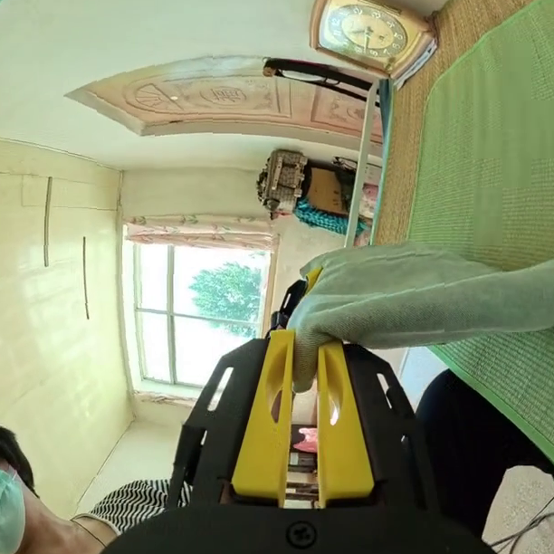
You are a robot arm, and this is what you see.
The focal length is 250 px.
Operator: Tell me the distance from the camera to pixel (168, 434). (in feet)
Robot: 11.3
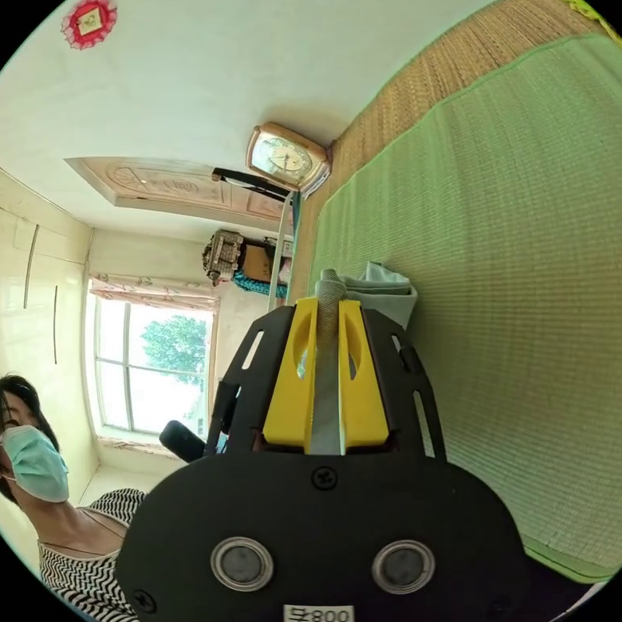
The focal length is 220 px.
Operator: Tell me the distance from the camera to pixel (267, 246). (in feet)
Robot: 8.5
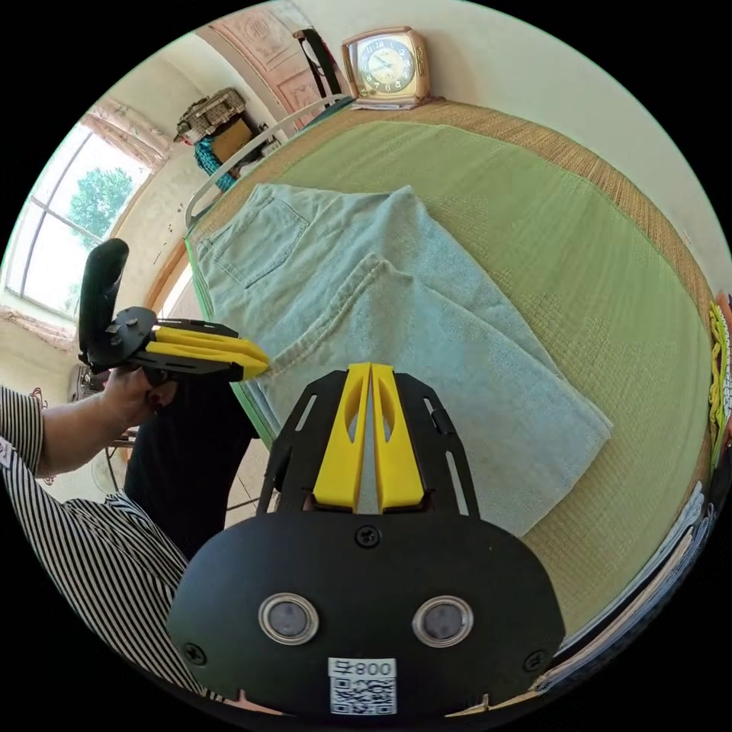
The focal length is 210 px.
Operator: Tell me the distance from the camera to pixel (536, 284). (in feet)
Robot: 0.6
